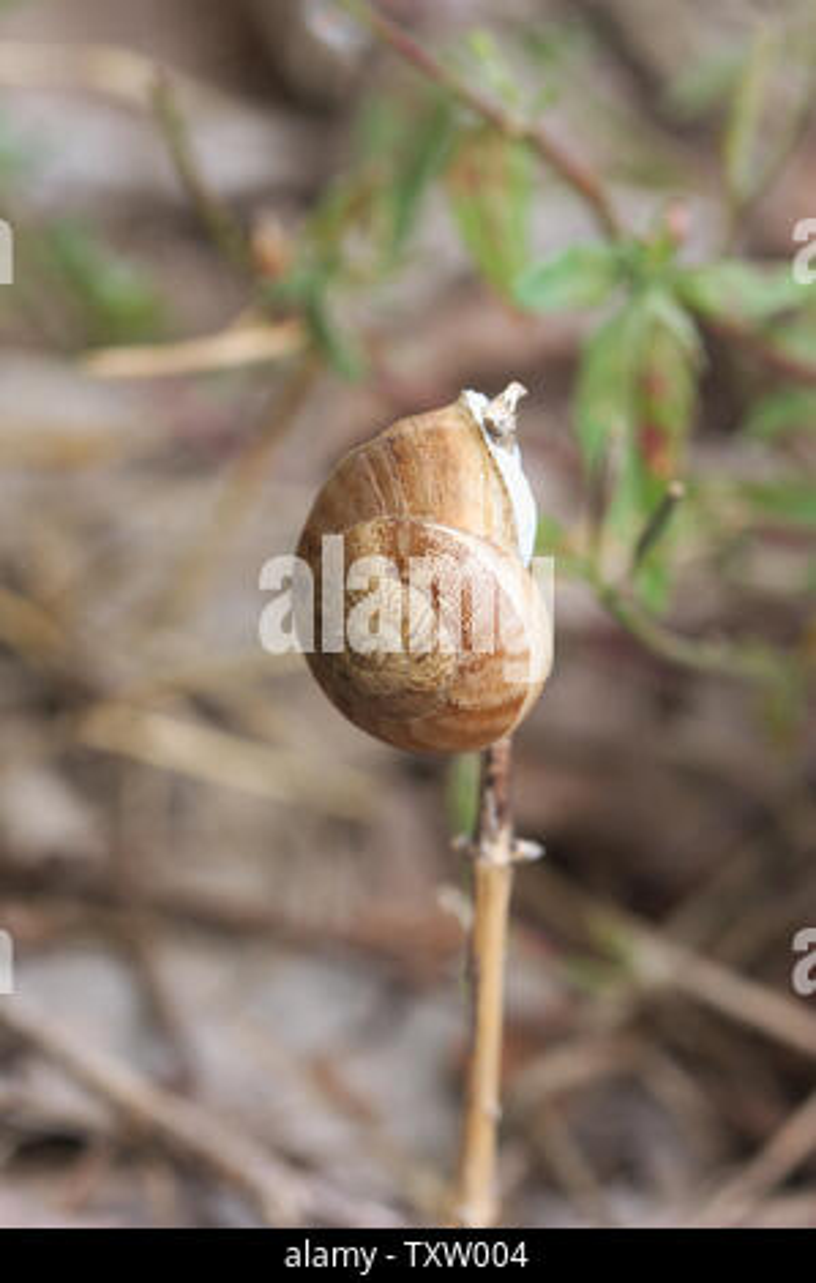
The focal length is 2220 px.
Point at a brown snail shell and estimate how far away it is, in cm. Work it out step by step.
Position in the image: (465, 539)
Edge pixels: (413, 419), (451, 752)
Apparent size = √((451 - 413)² + (752 - 419)²) = 335 px
Physical size ≈ 2.7 cm
Depth = focal length × physical size / apparent size = 2220 × 2.7 / 335 = 17.9 cm
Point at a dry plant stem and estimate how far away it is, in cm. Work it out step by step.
Position in the image: (487, 992)
Edge pixels: (476, 1221), (503, 741)
Apparent size = √((503 - 476)² + (1221 - 741)²) = 481 px
Physical size ≈ 4.3 cm
Depth = focal length × physical size / apparent size = 2220 × 4.3 / 481 = 19.8 cm
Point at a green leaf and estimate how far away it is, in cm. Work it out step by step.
Position in the image: (749, 113)
Edge pixels: (732, 195), (768, 25)
Apparent size = √((768 - 732)² + (195 - 25)²) = 174 px
Physical size ≈ 2.0 cm
Depth = focal length × physical size / apparent size = 2220 × 2.0 / 174 = 25.5 cm
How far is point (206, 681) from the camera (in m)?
0.32
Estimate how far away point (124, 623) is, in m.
0.33
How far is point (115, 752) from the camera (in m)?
0.31
